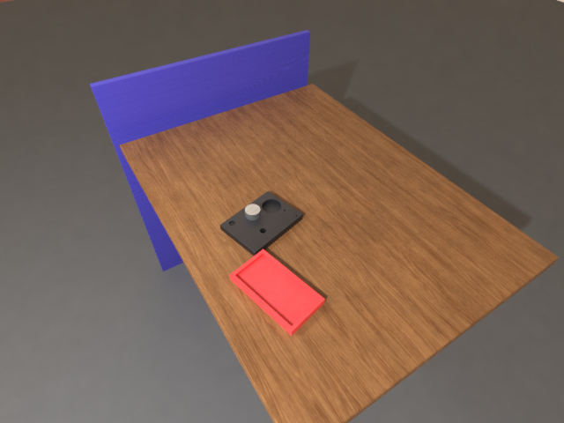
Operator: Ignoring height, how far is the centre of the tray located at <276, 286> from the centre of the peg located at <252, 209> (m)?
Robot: 0.19 metres
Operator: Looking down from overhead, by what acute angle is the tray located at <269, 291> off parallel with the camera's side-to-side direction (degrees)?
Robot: 44°
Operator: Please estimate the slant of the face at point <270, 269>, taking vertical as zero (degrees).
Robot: 89°
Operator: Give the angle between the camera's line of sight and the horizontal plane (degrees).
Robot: 46°
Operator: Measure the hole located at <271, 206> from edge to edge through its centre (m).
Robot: 0.04 metres
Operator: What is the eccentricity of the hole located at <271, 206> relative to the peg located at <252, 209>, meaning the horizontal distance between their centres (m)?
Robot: 0.05 metres
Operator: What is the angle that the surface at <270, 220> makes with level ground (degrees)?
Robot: 0°
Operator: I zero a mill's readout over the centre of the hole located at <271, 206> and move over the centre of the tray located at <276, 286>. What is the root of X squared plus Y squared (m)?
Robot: 0.21 metres
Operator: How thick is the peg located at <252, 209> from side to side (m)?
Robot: 0.03 metres
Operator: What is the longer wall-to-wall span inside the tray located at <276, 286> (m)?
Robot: 0.15 metres
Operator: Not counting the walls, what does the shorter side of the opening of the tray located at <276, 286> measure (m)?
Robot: 0.07 metres
